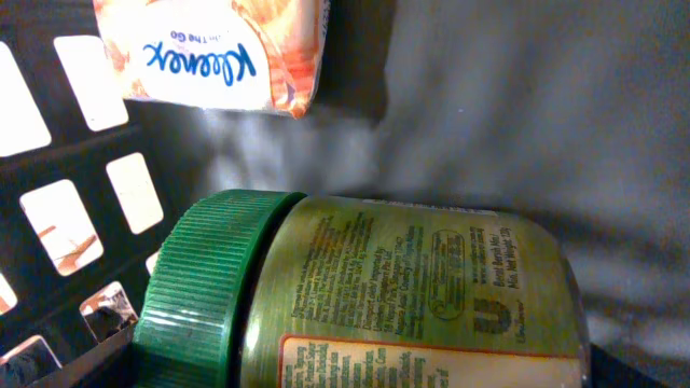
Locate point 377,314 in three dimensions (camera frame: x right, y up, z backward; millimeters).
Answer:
(6, -23, -66)

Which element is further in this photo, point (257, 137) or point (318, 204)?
point (257, 137)

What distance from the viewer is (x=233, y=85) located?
0.285 ft

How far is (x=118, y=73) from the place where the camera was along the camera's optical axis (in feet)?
0.301

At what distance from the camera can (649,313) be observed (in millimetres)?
102

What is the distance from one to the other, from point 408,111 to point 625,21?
0.170ft

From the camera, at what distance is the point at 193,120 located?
122 mm

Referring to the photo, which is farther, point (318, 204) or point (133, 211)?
point (133, 211)

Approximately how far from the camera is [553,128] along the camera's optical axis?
0.294ft

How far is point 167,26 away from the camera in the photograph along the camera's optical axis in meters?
0.082

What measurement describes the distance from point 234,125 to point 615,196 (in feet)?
0.381

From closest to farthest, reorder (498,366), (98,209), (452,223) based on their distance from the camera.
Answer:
(498,366) → (452,223) → (98,209)

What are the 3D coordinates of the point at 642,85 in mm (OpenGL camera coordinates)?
(68, 25, -80)

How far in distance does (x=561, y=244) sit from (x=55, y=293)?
0.144 meters

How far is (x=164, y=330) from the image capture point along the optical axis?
7.1cm

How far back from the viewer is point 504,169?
0.322 ft

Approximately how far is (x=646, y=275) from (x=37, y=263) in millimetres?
166
